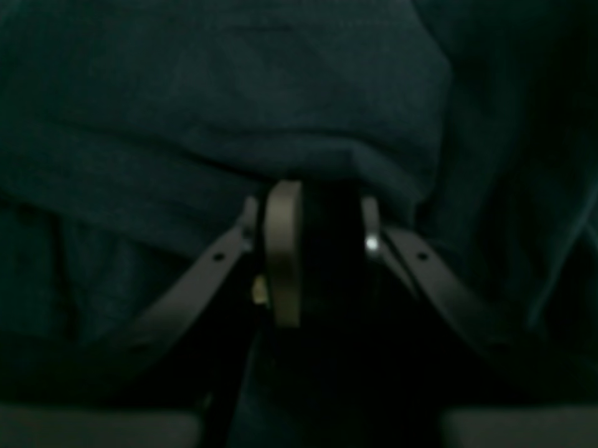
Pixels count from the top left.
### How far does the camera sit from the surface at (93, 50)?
approximately 12.8 cm

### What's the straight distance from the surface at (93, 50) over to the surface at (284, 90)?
approximately 7.4 cm

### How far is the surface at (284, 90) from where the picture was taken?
approximately 11.2 cm

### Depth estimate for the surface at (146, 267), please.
approximately 13.0 cm

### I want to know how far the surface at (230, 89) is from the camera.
approximately 11.7 cm

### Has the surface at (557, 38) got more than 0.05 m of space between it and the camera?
yes

